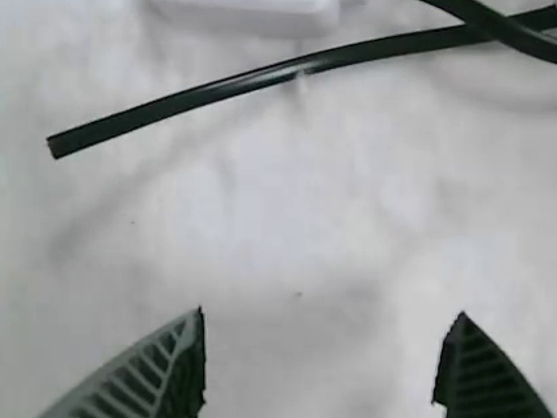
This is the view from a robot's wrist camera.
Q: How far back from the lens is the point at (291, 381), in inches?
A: 5.9 in
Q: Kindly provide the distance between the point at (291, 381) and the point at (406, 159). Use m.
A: 0.062 m
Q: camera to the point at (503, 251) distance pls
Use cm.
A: 14.2 cm
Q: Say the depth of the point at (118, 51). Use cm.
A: 16.9 cm
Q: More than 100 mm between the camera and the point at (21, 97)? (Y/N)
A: Y
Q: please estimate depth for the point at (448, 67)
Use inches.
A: 5.9 in
